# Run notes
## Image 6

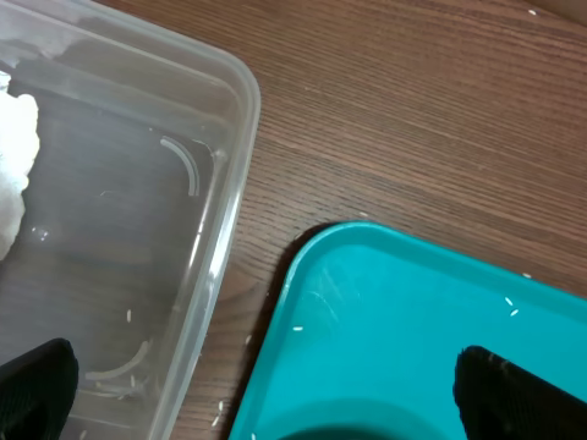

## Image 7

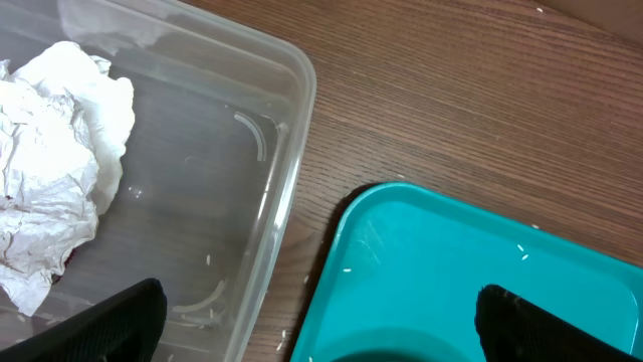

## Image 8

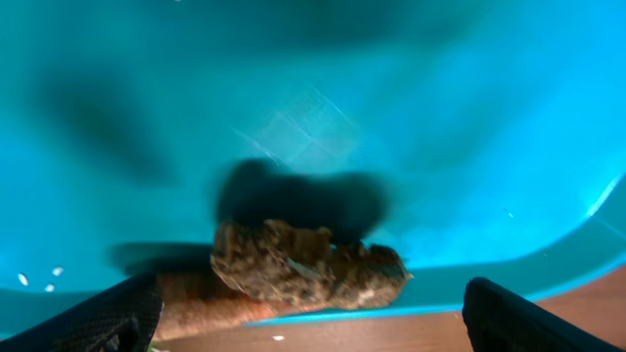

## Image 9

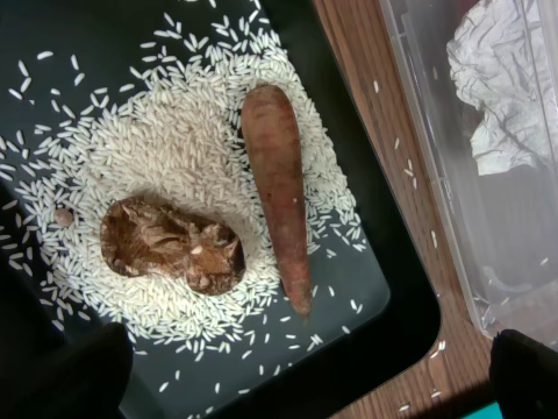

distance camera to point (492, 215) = 22.7 centimetres.
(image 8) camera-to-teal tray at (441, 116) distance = 10.1 centimetres.
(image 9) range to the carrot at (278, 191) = 18.3 centimetres.
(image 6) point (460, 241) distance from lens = 28.4 centimetres.
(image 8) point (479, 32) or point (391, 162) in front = Point (479, 32).
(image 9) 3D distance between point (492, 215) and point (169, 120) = 19.7 centimetres.
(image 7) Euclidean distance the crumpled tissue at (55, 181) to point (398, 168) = 22.6 centimetres.
